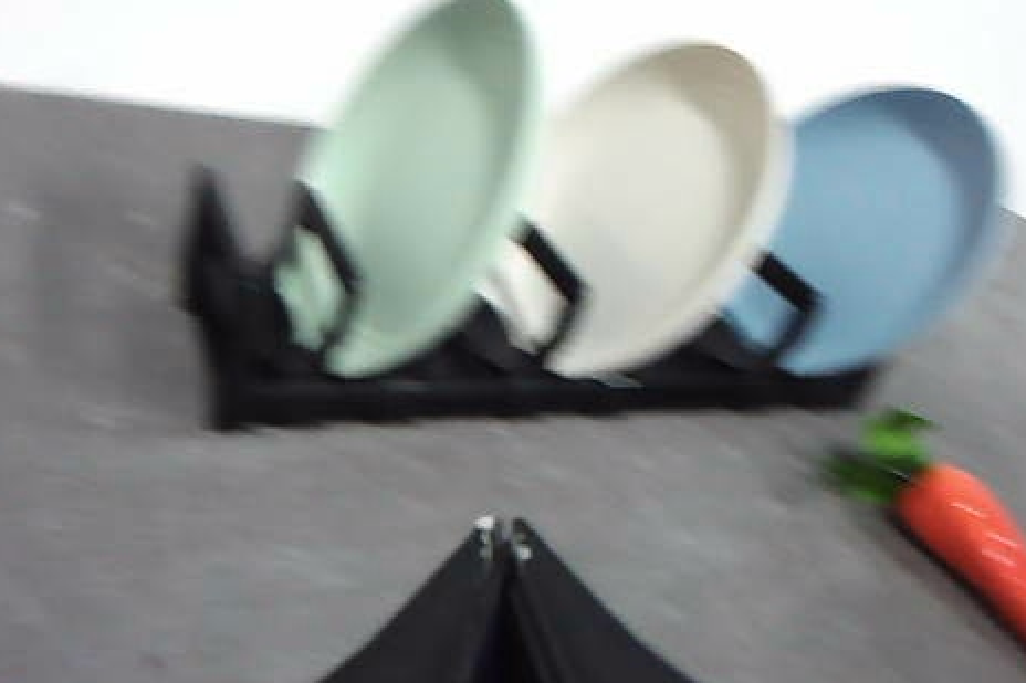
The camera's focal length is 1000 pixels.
Set the gripper width for the plate at [892, 217]: how wide is it (centimeters)? Roughly is fine. Return JSON. Answer: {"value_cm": 13}
How far is the plate at [892, 217] from me, looking through this camera (centimeters)? Roughly is fine. Return JSON. Answer: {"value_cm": 62}
